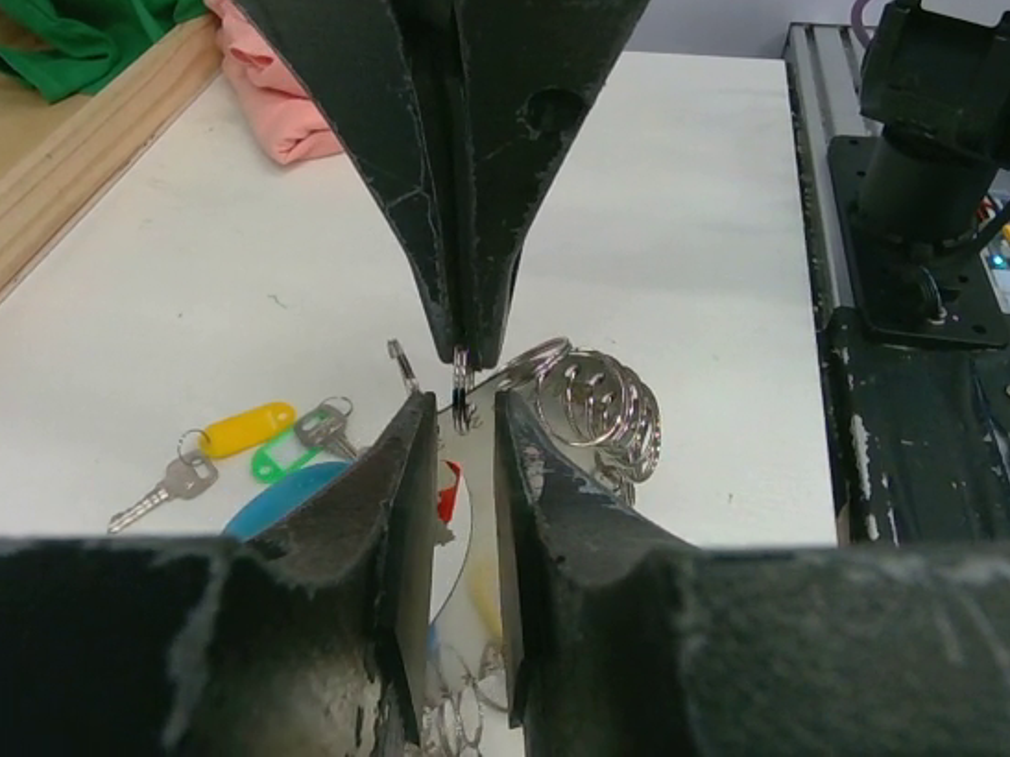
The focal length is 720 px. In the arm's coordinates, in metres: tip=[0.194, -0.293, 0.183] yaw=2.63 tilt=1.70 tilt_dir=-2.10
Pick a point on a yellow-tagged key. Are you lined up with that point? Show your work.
Yellow-tagged key: pixel (248, 429)
Where the gripper would land if lowered straight down: (463, 405)
Gap right in the picture ≈ -0.126 m
Gap up in the picture ≈ 0.131 m (as if seen from straight overhead; perspective puts the point's pixel below the landing spot)
Picture right, in the arm's axes = (cos(yaw), sin(yaw)) = (cos(2.63), sin(2.63)) = (-0.872, 0.490)
Picture up, in the arm's axes = (-sin(yaw), cos(yaw)) = (-0.490, -0.872)
Move = gap right * picture right + gap up * picture up = -0.126 * (-0.872, 0.490) + 0.131 * (-0.490, -0.872) = (0.046, -0.176) m
Target = tip + move = (0.194, -0.293) + (0.046, -0.176) = (0.240, -0.469) m
Distance to move = sqrt(0.046^2 + (-0.176)^2) = 0.182 m
Lined up (within 0.02 m)? 0.182 >= 0.02, so no
